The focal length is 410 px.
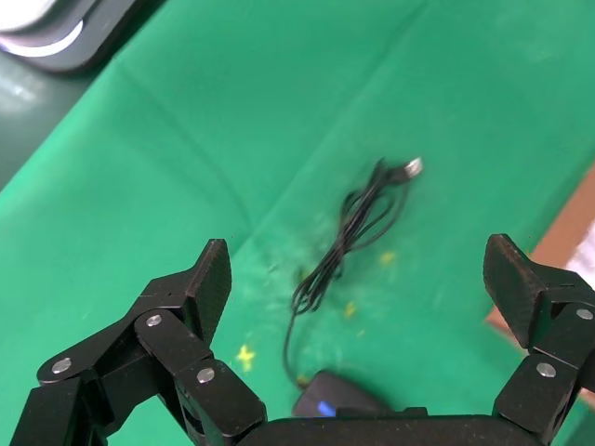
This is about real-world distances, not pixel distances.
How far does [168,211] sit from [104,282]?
0.072m

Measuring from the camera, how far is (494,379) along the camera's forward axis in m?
0.406

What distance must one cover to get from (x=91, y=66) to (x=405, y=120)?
24.9cm

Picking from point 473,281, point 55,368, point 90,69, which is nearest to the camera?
point 55,368

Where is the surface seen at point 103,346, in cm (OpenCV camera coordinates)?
(-4.5, 2.9, 9.7)

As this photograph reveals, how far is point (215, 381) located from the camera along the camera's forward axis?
81mm

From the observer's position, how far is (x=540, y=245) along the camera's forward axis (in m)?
0.395

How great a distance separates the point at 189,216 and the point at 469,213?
9.96 inches

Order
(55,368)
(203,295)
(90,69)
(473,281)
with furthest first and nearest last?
(473,281) > (90,69) > (203,295) > (55,368)

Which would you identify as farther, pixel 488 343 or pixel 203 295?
pixel 488 343

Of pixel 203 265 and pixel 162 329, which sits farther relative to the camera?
pixel 203 265

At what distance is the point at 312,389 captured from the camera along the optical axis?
0.354 meters

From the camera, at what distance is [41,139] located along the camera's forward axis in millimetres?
308

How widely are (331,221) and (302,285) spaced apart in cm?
6.2

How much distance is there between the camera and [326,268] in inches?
13.07

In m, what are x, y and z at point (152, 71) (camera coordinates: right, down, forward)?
(-0.107, -0.112, 0.309)

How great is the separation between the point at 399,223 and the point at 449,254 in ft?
0.204

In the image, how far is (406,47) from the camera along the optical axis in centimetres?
34.4

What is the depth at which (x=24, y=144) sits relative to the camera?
30.6 cm

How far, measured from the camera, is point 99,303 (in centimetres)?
32.3

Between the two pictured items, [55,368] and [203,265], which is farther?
[203,265]

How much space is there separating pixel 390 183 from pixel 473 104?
0.109 meters

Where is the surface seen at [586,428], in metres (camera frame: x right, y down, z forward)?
(0.340, 0.243, 0.444)
